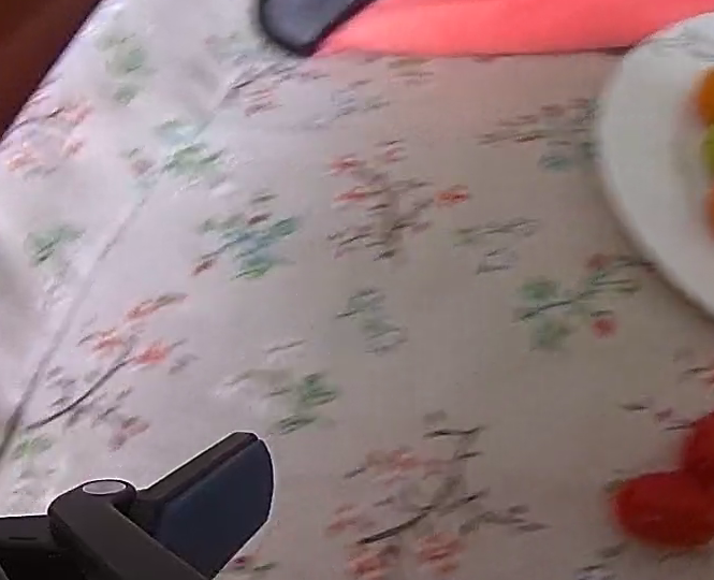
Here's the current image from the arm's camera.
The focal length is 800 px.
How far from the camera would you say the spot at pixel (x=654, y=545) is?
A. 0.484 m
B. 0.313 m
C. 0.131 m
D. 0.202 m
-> D.
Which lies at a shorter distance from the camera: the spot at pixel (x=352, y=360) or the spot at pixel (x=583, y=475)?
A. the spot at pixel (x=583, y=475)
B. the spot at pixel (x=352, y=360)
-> A.
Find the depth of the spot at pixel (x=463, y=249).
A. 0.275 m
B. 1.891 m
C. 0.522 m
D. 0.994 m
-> A.
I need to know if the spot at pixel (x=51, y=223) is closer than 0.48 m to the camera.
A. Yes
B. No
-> A.
